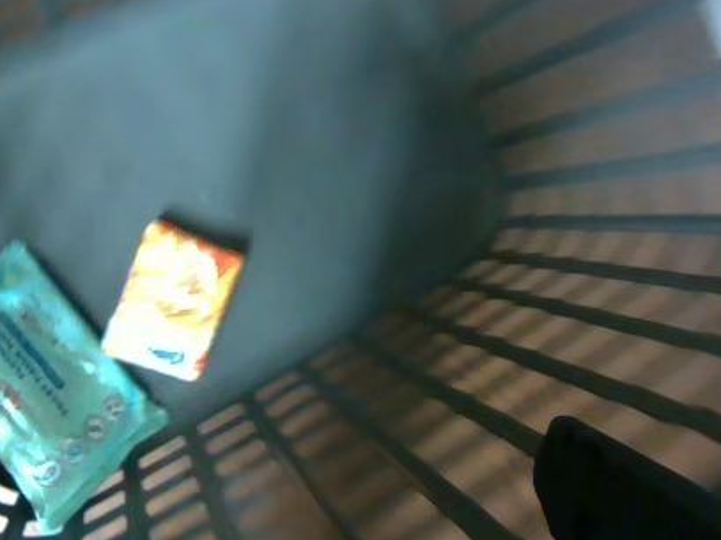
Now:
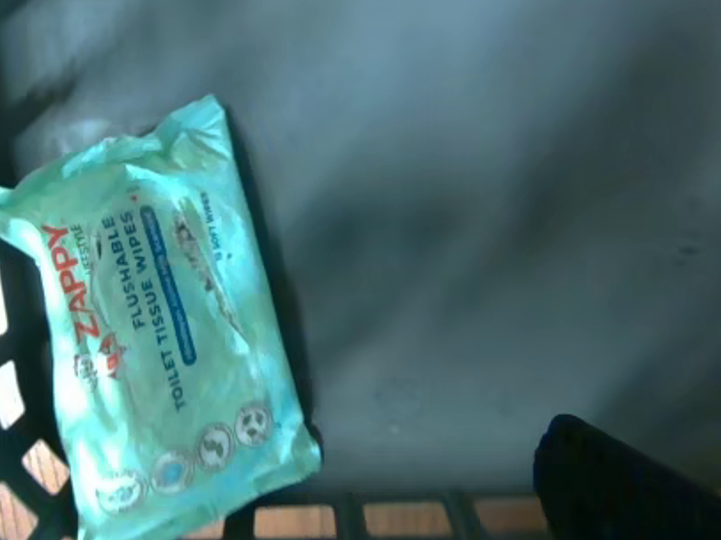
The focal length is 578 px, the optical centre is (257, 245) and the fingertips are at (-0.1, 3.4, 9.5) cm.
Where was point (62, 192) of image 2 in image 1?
out of view
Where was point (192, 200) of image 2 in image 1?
[24, 300]
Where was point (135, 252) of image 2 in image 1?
[3, 338]
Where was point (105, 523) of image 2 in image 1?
[47, 493]
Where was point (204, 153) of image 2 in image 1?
[22, 272]
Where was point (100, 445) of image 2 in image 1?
[25, 450]
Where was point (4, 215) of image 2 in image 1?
out of view
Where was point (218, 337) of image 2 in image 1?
[72, 367]
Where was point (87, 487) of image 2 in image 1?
[27, 476]
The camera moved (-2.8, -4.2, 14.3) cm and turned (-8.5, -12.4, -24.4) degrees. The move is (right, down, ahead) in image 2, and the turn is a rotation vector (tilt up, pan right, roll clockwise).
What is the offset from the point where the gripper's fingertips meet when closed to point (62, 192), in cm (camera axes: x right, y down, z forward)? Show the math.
In image 1: out of view, so can't triangulate
Depth ≈ 15.8 cm
Right of the camera = (x - centre x) × depth / focal length = (62 - 257) × 15.8 / 578 = -5.3 cm
Down from the camera = (y - centre y) × depth / focal length = (192 - 245) × 15.8 / 578 = -1.4 cm
Offset = (right, down, depth) - fingertips = (-5.3, -1.4, 15.8) - (-0.1, 3.4, 9.5) = (-5.2, -4.8, 6.3) cm
If I closed now, would that point be between the fingertips? no
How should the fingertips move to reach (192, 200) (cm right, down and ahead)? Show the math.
In image 1: (24, 300)
Lens distortion: small
Corrected for the turn = (24, 300) rotated by (8.5, 12.4, 24.4) degrees = (171, 145)
Parallax in y = 145 - 200 = -55 px
Pixels from centre = 145 - 245 = -100 px
Depth = (focal length × move down - pixels from centre × move ahead) / parallax = (578 × (-4.2) - (-100) × 14.3) / (-55) = (-2427.6 - (-1430)) / (-55) = -997.6 / (-55) = 18.1 cm
Right of the camera = (x - centre x) × depth / focal length = (192 - 257) × 18.1 / 578 = -2.0 cm
Down from the camera = (y - centre y) × depth / focal length = (200 - 245) × 18.1 / 578 = -1.4 cm
Offset = (right, down, depth) - fingertips = (-2.0, -1.4, 18.1) - (-0.1, 3.4, 9.5) = (-1.9, -4.8, 8.6) cm
If I closed now, would that point be between the fingertips? no
